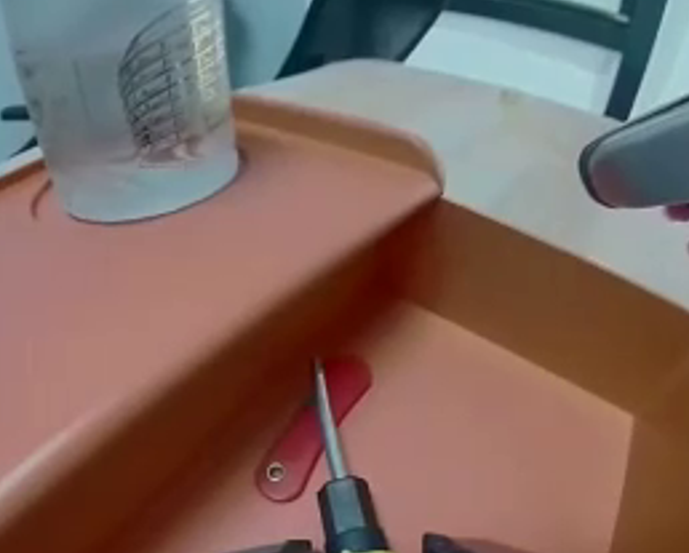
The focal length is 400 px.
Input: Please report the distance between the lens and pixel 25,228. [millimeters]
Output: 115 mm.
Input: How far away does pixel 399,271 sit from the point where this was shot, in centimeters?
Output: 17.5 cm.
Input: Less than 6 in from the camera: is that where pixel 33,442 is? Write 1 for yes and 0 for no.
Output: 1
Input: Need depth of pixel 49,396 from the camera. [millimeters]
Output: 68 mm.
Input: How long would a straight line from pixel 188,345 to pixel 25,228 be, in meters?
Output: 0.086 m.
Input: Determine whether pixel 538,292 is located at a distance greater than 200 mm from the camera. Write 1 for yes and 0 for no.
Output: 0
